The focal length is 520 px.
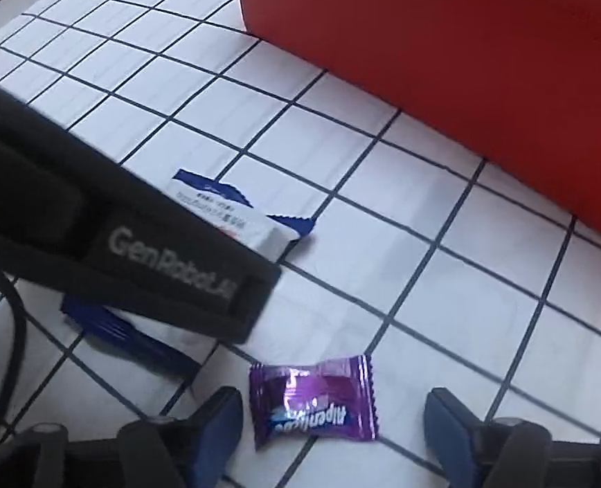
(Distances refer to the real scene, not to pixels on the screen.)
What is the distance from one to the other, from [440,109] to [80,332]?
17.9 cm

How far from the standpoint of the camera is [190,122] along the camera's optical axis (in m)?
0.25

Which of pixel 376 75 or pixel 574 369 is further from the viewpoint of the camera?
pixel 376 75

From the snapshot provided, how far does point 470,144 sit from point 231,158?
10.8 centimetres

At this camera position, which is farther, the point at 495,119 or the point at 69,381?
the point at 495,119

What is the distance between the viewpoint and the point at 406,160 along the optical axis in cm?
22.4

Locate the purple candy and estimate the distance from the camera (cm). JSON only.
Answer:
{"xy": [312, 408], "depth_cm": 16.0}

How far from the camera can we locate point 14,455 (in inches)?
3.04

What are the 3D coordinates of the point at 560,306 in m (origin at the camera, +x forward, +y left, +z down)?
(0.180, -0.100, 0.023)

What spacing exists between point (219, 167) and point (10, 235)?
172 mm

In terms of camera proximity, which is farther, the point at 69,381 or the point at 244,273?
the point at 69,381

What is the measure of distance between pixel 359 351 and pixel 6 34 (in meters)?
0.35

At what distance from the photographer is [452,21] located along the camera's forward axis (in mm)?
178

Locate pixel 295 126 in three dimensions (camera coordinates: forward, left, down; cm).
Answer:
(23.9, 0.3, -5.5)

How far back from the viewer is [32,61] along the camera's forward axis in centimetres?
29.6

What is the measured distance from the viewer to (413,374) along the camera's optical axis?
17.0 centimetres

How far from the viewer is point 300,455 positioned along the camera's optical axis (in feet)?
0.52

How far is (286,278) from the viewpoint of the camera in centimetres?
19.4
